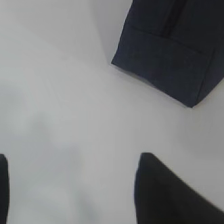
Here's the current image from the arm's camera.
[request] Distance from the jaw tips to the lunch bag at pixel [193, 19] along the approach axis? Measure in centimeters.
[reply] 16.8 cm ahead.
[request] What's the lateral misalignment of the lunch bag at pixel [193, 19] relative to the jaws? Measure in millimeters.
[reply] It comes to 97 mm to the right.
